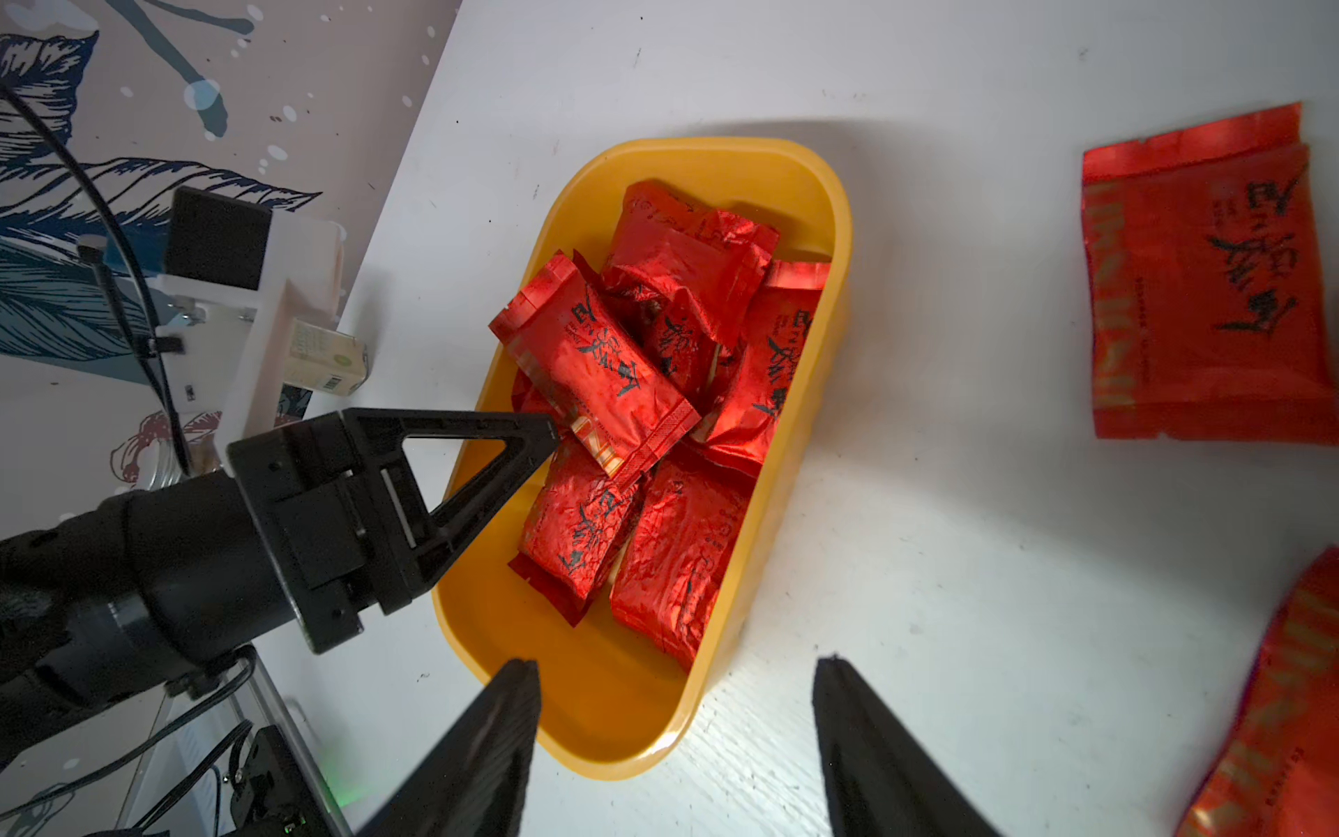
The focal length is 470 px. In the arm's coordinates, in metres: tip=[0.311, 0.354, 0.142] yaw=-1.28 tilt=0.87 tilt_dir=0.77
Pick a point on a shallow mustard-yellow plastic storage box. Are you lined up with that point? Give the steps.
Shallow mustard-yellow plastic storage box: at (621, 695)
Where the gripper would land if it went straight down: (818, 619)
Offset right in the image ≈ -0.085 m
Offset up in the image ≈ -0.033 m
Image right, in the arm's axes = (cos(yaw), sin(yaw)) = (cos(-1.28), sin(-1.28)) = (0.287, -0.958)
Image up, in the arm's axes = (-sin(yaw), cos(yaw)) = (0.958, 0.287)
Move = offset right * image right + offset up * image up = -0.085 * (0.287, -0.958) + (-0.033) * (0.958, 0.287) = (-0.056, 0.072) m
Goal = tip + move = (0.311, 0.354) + (-0.056, 0.072) = (0.255, 0.426) m
Distance to move = sqrt((-0.056)^2 + 0.072^2) = 0.091 m
Lined up (within 0.02 m)? 0.091 >= 0.02, so no
